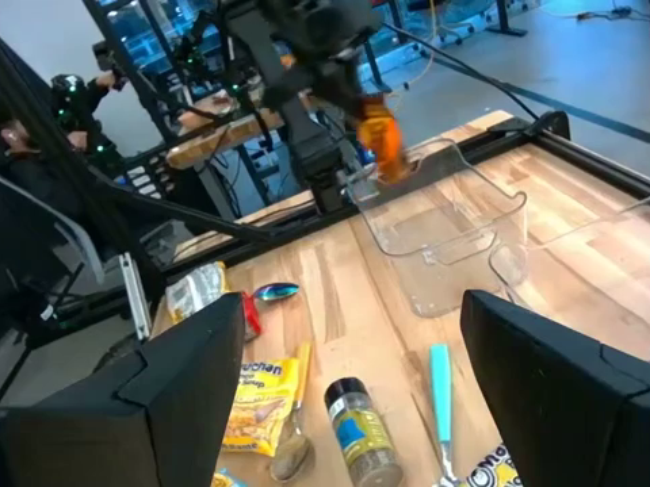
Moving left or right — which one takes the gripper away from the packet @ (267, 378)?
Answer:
right
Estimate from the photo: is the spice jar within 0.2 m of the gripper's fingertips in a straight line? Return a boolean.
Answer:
false
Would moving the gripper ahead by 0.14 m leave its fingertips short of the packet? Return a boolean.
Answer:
true
